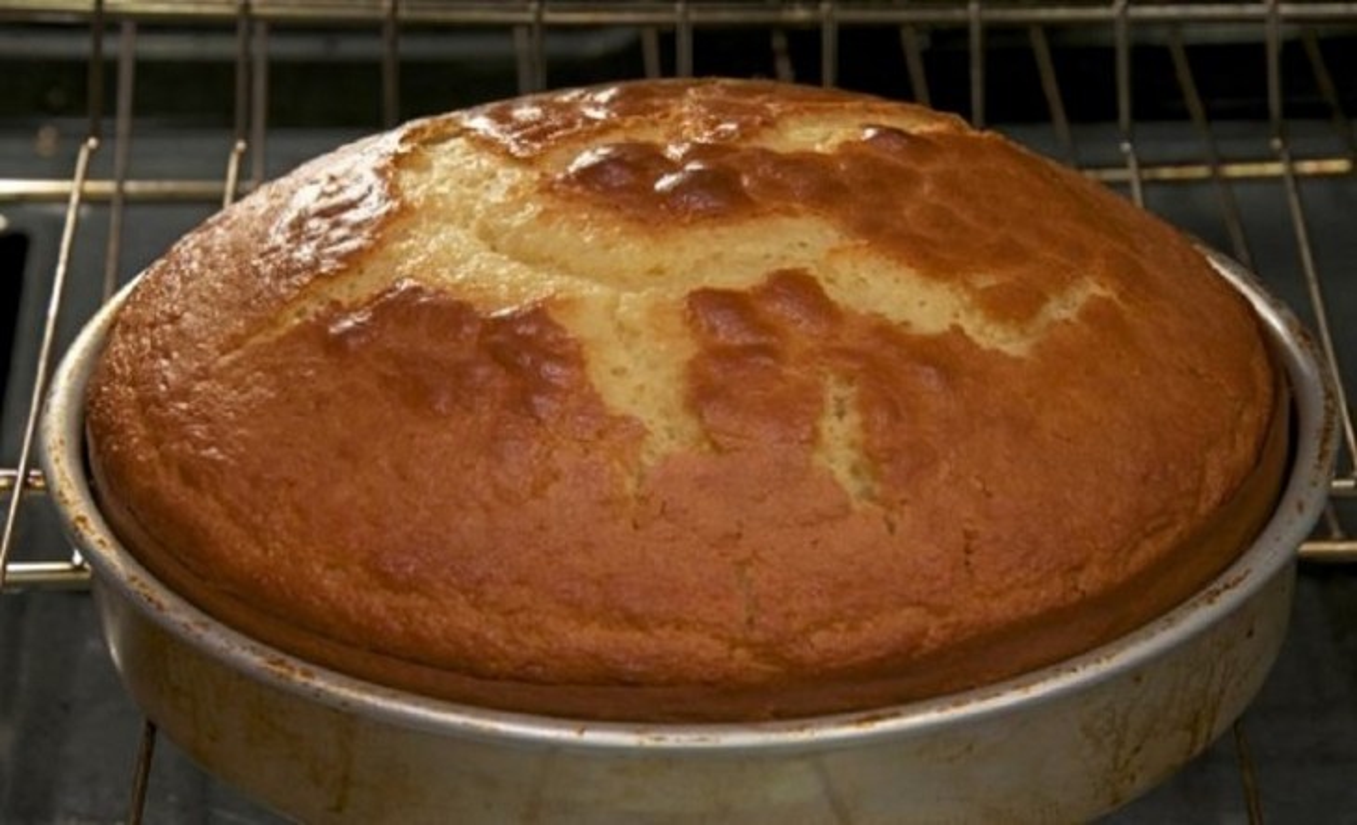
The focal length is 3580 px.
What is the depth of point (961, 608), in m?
0.64
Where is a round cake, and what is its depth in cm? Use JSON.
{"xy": [683, 405], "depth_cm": 65.5}
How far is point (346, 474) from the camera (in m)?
0.65
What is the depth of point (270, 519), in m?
0.65
